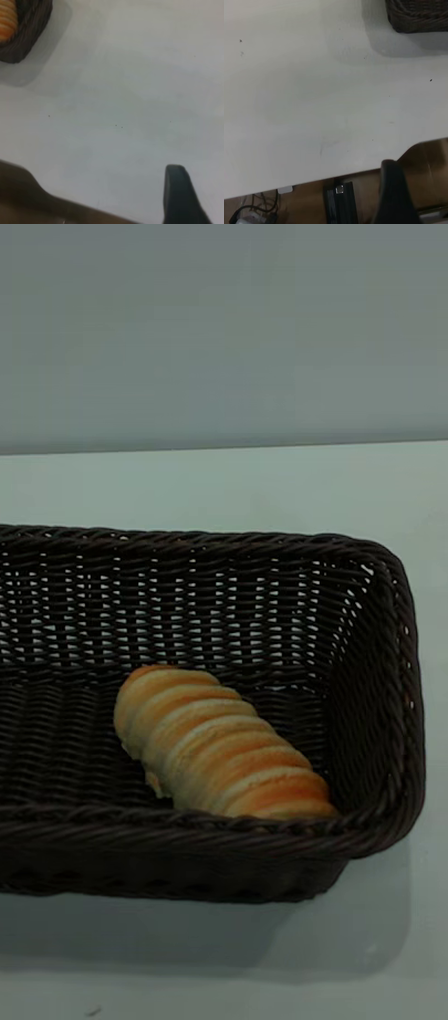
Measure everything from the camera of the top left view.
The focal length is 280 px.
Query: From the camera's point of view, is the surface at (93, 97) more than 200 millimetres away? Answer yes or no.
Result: Yes.
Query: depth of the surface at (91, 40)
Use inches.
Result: 20.0
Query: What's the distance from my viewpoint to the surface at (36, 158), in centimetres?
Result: 41.7
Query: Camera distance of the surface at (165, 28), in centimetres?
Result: 52.5
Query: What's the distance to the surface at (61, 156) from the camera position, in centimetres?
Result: 41.9
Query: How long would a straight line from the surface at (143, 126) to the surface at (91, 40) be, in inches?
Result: 7.2
